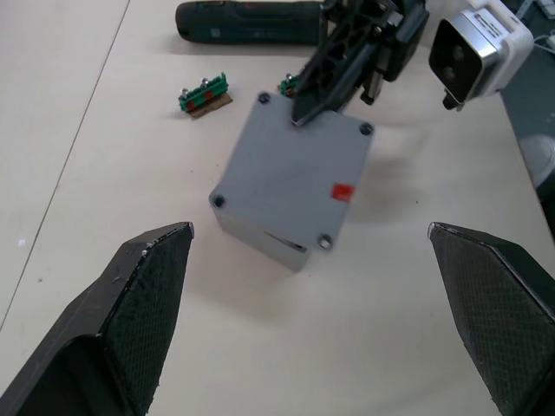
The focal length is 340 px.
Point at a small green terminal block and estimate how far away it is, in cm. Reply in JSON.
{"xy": [205, 94], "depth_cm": 30.3}
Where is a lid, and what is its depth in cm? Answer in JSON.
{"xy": [286, 165], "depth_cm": 18.8}
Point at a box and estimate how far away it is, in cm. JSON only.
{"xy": [261, 245], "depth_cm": 23.4}
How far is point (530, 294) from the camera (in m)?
0.062
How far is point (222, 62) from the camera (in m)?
0.343
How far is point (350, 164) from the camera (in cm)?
18.6
